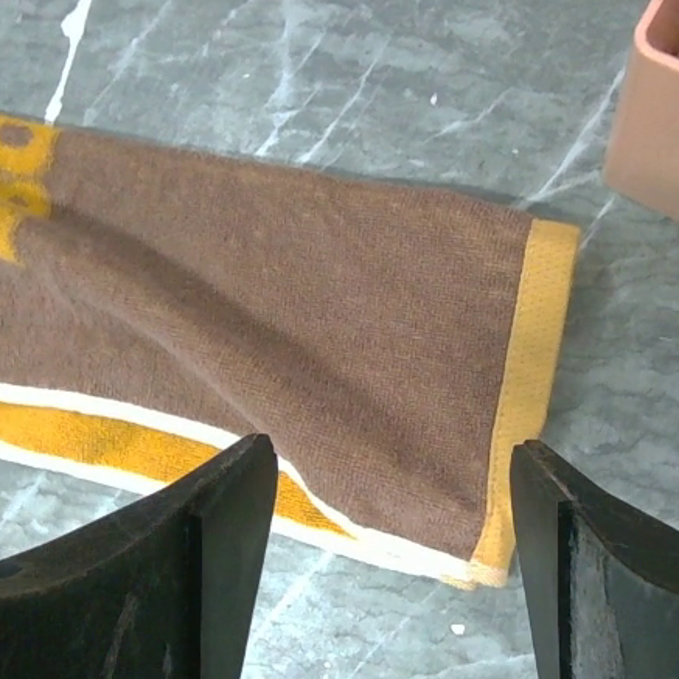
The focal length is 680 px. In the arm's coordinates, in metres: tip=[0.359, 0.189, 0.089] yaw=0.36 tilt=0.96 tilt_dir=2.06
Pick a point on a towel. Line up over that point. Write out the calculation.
Towel: at (87, 302)
Going straight down, the gripper lands at: (440, 444)
Error right in the picture ≈ -0.130 m
Error up in the picture ≈ 0.050 m
Picture right, in the arm's axes = (cos(yaw), sin(yaw)) = (cos(0.36), sin(0.36)) = (0.936, 0.352)
Picture up, in the arm's axes = (-sin(yaw), cos(yaw)) = (-0.352, 0.936)
Move = error right · picture right + error up · picture up = -0.130 · (0.936, 0.352) + 0.050 · (-0.352, 0.936) = (-0.139, 0.001) m
New position = tip + move = (0.359, 0.189) + (-0.139, 0.001) = (0.220, 0.190) m
Distance to move = √((-0.139)² + 0.001²) = 0.139 m
Lined up already (within 0.02 m)? 0.139 ≥ 0.02, so no
